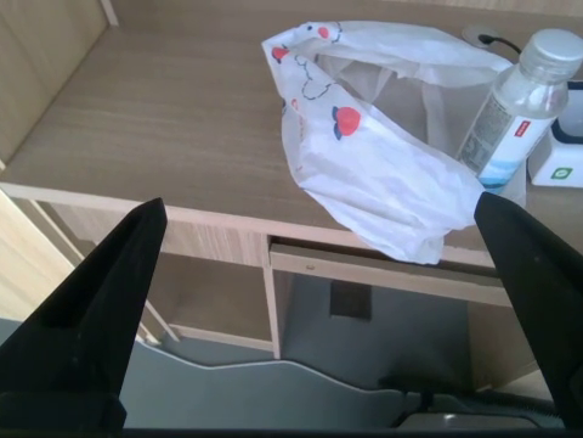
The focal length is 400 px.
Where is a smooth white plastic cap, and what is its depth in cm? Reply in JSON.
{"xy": [555, 50], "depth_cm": 28.3}
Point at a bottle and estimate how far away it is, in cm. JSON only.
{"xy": [526, 102], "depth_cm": 30.5}
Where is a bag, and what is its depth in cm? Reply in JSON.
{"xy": [383, 83], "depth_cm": 53.5}
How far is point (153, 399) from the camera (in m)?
0.989
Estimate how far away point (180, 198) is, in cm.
44.5
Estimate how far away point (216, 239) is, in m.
0.514
